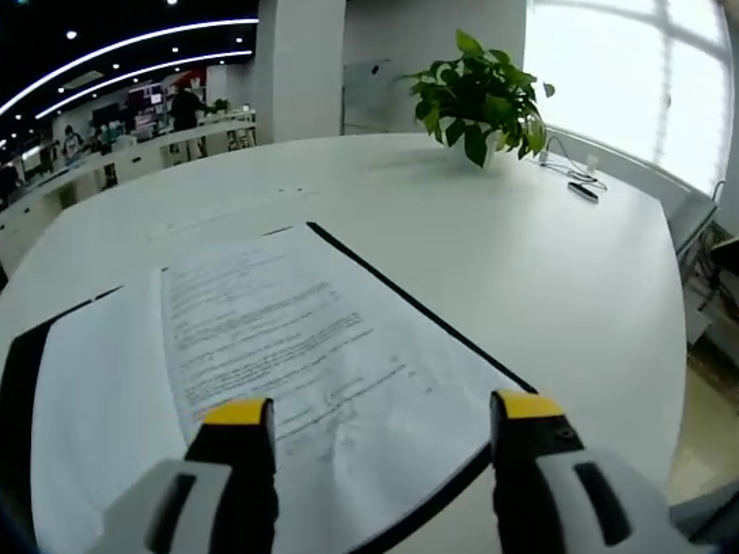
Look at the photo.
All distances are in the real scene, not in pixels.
How far is the spot at (x=427, y=159) away from the spot at (x=421, y=356)? Roughly is fine. Looks like 66 centimeters.
depth of the spot at (x=328, y=97)
Roughly is fine. Roughly 242 centimeters.
When you look at this photo, can you tell me which of the two, the spot at (x=421, y=356) or the spot at (x=427, y=159), is positioned farther away from the camera that took it? The spot at (x=427, y=159) is the more distant one.
Give me the depth of the spot at (x=223, y=357). Roughly is fine. The spot at (x=223, y=357) sits about 17 centimeters away.
Can you measure the spot at (x=223, y=357) to the spot at (x=222, y=110)? Roughly is fine. 547 centimeters
Report the depth value at the spot at (x=510, y=300). Roughly is fine. 24 centimeters.
The spot at (x=552, y=371) is how far from the camera? Roughly is fine. I'd estimate 17 centimeters.
At what distance from the camera does the spot at (x=222, y=110) appear? Roughly is fine. The spot at (x=222, y=110) sits about 397 centimeters away.
